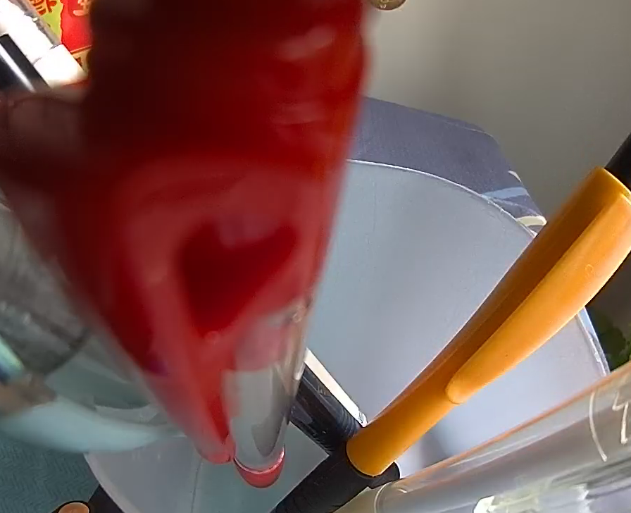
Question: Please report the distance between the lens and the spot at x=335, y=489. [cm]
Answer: about 7.9 centimeters

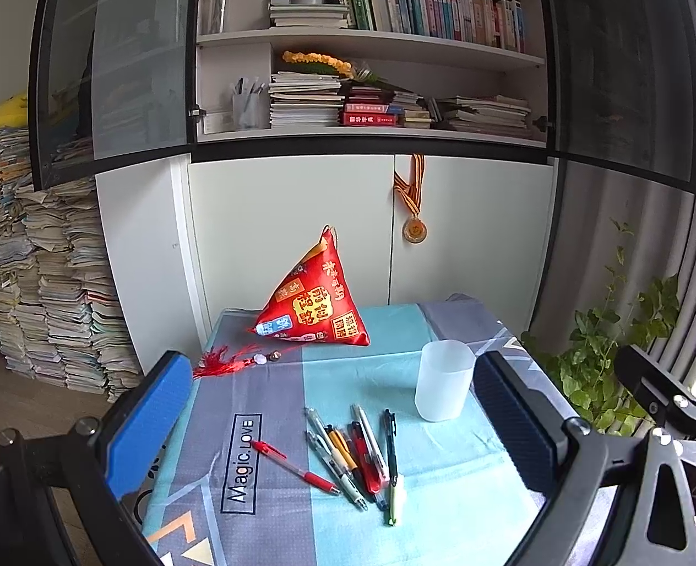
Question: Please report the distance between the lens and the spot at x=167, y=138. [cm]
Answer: about 65.7 centimeters

